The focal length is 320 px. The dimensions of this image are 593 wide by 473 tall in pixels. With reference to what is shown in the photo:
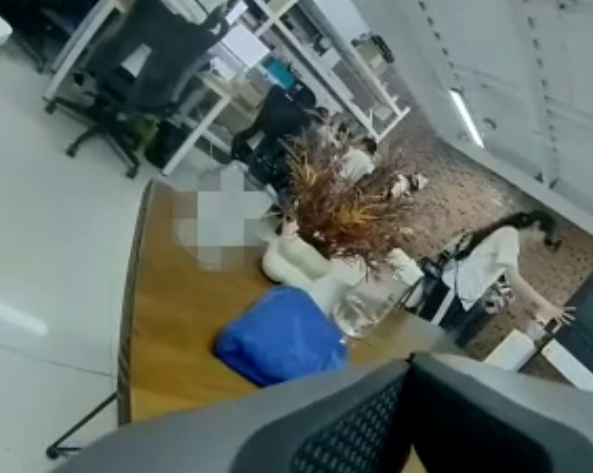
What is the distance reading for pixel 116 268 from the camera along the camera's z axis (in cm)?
131.9

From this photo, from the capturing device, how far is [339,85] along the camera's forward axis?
3.422 metres

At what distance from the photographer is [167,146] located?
2170 millimetres

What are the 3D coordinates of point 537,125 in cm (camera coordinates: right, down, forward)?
(255.5, -122.6, 263.7)

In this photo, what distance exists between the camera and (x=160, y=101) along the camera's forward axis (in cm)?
166.7

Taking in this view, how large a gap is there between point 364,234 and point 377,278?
96mm

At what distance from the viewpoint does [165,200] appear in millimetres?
454

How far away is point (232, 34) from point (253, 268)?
2.381m

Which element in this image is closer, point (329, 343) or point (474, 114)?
point (329, 343)

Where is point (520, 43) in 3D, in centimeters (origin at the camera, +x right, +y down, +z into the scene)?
(181.1, -168.9, 194.6)

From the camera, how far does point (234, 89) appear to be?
2.122 metres

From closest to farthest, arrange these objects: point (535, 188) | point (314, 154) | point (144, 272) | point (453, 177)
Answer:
point (144, 272) → point (314, 154) → point (535, 188) → point (453, 177)

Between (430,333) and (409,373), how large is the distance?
90.0 cm

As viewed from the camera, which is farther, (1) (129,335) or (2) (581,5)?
(2) (581,5)

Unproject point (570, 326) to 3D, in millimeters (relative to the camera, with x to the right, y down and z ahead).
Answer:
(1337, 510, 1186)

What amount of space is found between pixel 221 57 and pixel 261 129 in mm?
649

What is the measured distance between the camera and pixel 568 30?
1.506m

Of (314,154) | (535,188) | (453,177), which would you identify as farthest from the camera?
(453,177)

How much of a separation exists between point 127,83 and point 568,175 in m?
4.580

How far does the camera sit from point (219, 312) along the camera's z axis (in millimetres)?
359

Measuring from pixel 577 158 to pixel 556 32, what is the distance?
1.726 metres

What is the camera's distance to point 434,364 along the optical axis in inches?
3.60

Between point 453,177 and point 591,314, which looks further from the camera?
point 453,177
